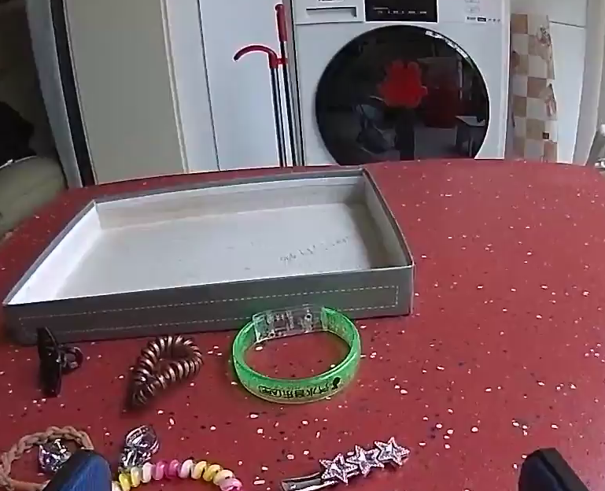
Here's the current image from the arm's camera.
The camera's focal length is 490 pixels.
[request] Distance, the surface at column 145, row 330 to the surface at column 57, row 23? Round it. Reply in plain English.
[reply] The distance is about 106 centimeters.
[request] depth check: the surface at column 479, row 154 vs the surface at column 145, row 330, which is farther
Reply in plain English.
[reply] The surface at column 479, row 154 is more distant.
[request] Roughly how much farther back than the surface at column 188, row 363 is the surface at column 57, row 23? Round it. Reply in plain English.
[reply] Around 75 centimeters, I think.
[request] In this picture, how far from the camera is the surface at column 290, row 391? Round it. Reply in plain English.
[reply] 24 centimeters, roughly.
